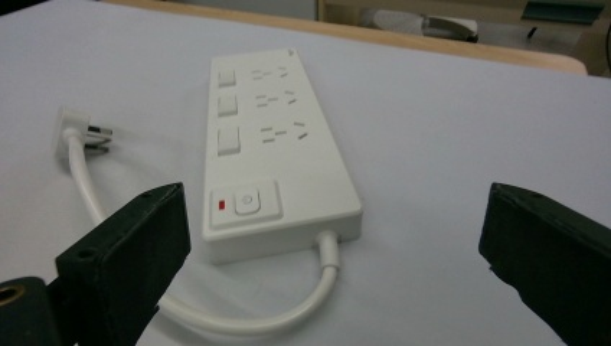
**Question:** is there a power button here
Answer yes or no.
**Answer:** yes

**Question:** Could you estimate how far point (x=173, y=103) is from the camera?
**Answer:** The camera is 29.4cm from point (x=173, y=103).

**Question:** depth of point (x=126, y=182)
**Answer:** It's roughly 22.1cm from the lens.

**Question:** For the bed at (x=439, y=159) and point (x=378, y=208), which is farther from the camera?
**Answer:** The camera can't see the bed from here.

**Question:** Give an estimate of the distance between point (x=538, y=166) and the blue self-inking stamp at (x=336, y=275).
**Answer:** I don't see any blue self-inking stamp in this image.

